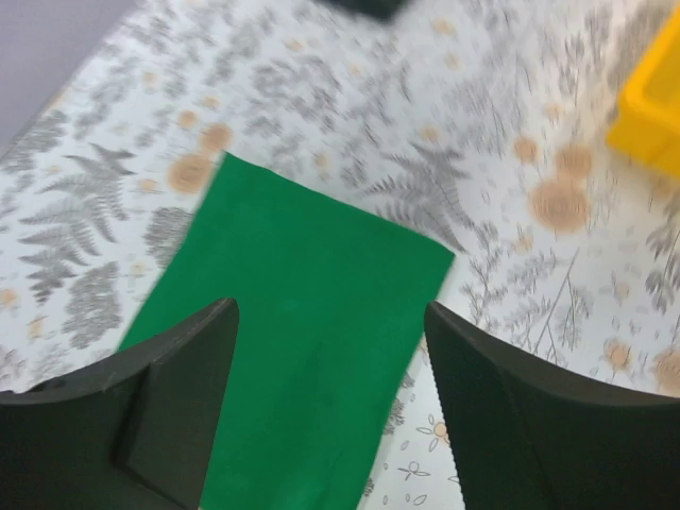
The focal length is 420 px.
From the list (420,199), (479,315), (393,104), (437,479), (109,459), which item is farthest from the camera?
(393,104)

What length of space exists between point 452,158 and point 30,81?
1.364 feet

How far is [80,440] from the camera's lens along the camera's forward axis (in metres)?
0.060

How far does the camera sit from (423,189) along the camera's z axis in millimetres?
345

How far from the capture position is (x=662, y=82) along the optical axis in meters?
0.342

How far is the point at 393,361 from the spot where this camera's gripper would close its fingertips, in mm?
166

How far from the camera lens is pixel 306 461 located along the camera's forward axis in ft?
0.954

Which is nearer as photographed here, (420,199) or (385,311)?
(385,311)

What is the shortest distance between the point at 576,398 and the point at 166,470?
0.083m

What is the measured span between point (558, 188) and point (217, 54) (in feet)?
1.113

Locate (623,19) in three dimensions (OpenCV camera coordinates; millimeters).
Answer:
(262, -215, 370)

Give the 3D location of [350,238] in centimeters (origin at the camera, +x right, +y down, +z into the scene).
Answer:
(1.4, -1.6, 32.6)

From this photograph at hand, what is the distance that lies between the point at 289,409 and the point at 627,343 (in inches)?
9.66

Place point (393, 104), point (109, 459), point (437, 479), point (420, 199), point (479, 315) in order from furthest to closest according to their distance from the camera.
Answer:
point (393, 104), point (420, 199), point (479, 315), point (437, 479), point (109, 459)

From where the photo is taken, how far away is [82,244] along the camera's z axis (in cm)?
36.8

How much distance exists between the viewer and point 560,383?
7.7cm

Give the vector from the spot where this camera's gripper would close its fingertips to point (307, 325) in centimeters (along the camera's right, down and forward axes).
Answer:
(-1.6, 3.0, 15.4)

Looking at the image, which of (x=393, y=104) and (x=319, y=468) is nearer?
(x=319, y=468)

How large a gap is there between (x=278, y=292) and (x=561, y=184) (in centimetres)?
24.1

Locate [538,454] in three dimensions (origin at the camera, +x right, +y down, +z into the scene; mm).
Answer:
(34, 32, 68)

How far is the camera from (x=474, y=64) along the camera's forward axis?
0.374m

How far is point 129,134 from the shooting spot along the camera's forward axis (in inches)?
15.58

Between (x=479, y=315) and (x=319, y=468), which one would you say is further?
(x=479, y=315)

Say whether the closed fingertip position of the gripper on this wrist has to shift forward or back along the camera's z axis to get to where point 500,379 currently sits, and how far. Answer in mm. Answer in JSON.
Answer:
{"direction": "back", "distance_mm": 66}

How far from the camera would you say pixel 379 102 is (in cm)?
37.4

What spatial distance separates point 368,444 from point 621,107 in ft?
0.974

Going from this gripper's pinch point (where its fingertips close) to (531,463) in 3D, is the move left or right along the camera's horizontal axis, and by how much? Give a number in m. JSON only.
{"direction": "right", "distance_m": 0.036}
